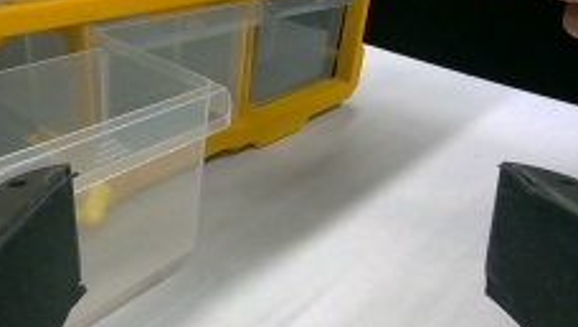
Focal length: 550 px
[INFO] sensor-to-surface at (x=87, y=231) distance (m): 0.193
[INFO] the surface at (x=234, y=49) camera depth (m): 0.348
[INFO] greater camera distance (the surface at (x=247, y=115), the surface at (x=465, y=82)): surface at (x=465, y=82)
